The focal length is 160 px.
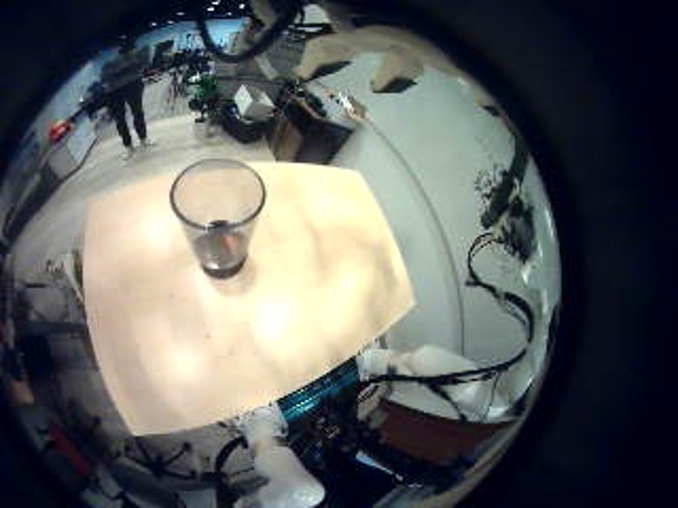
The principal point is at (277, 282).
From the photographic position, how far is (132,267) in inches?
12.62

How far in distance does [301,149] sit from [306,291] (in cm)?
135.9

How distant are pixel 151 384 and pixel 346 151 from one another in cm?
193.5

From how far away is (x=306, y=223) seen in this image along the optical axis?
51.0 centimetres

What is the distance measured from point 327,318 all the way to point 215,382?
1.178ft

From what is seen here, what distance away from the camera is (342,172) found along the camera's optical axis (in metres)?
0.654

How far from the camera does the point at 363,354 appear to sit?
50.5 cm

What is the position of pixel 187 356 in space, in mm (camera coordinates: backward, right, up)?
(-329, -215, -183)

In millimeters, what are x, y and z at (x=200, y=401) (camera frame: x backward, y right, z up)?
(-312, -192, -302)

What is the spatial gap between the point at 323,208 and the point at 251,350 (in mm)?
538

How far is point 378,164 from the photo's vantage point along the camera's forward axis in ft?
3.026

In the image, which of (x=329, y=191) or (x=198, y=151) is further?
(x=198, y=151)

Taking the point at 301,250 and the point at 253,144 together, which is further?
the point at 253,144

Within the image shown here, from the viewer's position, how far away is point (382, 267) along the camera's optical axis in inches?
23.37

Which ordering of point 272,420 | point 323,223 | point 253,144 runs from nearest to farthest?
1. point 272,420
2. point 323,223
3. point 253,144

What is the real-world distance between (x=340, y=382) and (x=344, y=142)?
1.801 meters

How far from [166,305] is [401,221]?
1433mm

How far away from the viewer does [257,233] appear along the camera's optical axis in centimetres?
44.8

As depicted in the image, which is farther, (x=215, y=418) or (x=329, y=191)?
(x=329, y=191)

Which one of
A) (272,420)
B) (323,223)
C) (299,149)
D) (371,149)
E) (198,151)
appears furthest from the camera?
(198,151)

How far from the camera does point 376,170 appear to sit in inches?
37.95

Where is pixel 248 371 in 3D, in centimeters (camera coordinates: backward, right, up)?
(-36.6, -7.0, -23.0)

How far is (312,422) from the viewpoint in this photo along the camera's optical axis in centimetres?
44.8
